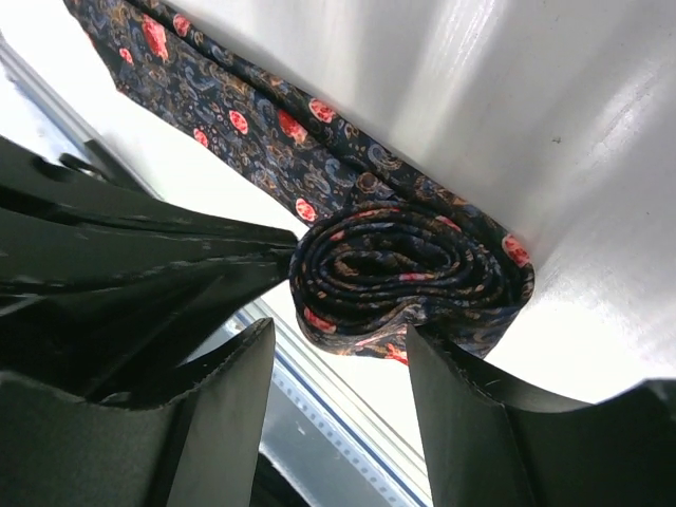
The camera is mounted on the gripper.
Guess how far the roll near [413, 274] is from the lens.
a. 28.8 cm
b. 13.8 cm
b
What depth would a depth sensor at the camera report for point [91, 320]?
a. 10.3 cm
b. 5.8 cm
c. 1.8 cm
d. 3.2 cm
a
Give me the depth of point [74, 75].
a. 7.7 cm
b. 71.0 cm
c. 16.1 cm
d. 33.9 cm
d
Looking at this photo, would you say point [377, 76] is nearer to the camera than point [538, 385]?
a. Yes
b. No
b
